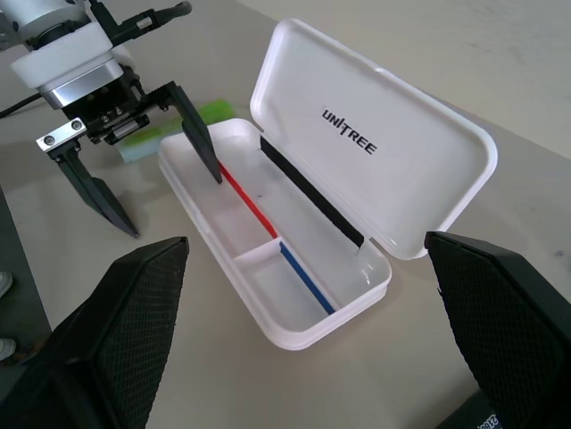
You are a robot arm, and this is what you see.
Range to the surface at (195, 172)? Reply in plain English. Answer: It's 30 cm away.
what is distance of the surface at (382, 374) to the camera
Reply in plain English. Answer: Roughly 20 cm.
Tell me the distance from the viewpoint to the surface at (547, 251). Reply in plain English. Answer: The camera is 25 cm from the surface at (547, 251).
